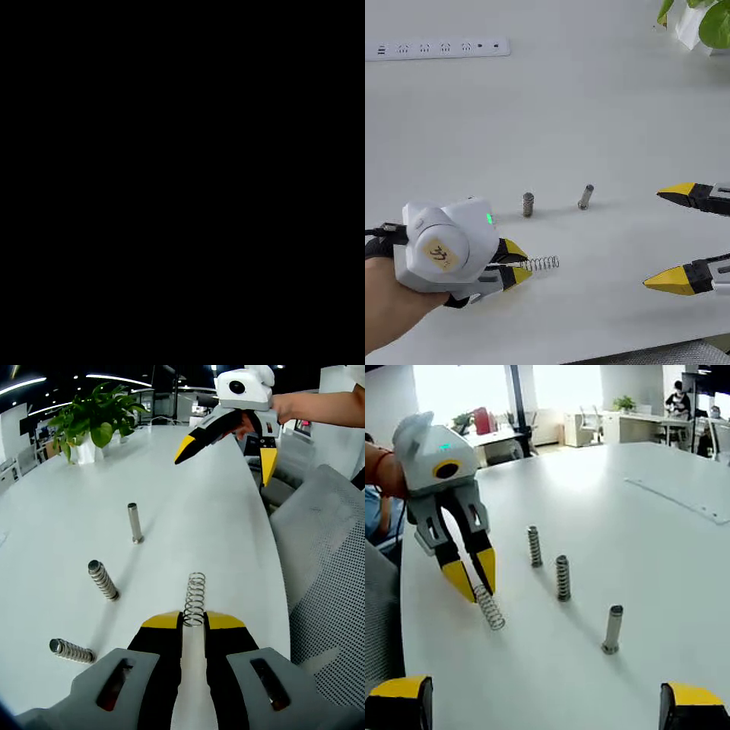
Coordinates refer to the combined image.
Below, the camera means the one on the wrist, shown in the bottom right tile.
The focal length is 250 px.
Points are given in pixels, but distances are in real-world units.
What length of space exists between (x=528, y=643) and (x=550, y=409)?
502.5cm

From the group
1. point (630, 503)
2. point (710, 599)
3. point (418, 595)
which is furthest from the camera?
point (630, 503)

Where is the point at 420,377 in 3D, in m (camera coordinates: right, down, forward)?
(-2.057, -2.898, 3.040)

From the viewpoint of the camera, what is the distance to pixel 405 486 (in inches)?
9.47

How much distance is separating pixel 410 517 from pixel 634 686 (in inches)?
11.05

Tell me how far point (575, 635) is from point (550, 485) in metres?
0.459

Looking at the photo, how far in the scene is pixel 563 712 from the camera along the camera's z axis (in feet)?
0.579

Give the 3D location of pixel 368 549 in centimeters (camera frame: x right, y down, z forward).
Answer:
(-29.1, -0.1, 32.9)

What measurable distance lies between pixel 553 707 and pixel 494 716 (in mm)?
52

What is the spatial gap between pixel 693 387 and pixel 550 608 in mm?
4225

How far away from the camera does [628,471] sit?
27.78 inches

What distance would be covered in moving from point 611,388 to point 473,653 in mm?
5678

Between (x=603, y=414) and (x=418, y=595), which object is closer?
(x=418, y=595)

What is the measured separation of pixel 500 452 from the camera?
2624 millimetres

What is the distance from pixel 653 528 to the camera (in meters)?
0.416

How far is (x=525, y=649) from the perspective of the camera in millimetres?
236

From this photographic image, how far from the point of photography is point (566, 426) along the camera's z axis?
456.7 cm

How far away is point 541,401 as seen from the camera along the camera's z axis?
424.5cm

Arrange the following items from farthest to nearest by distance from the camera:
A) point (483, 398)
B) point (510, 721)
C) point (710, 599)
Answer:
1. point (483, 398)
2. point (710, 599)
3. point (510, 721)

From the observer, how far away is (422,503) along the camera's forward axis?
236mm

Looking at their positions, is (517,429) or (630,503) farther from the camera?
(517,429)

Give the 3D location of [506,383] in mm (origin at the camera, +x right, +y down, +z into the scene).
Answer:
(-692, -2932, 3680)

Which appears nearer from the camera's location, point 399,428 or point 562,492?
point 399,428
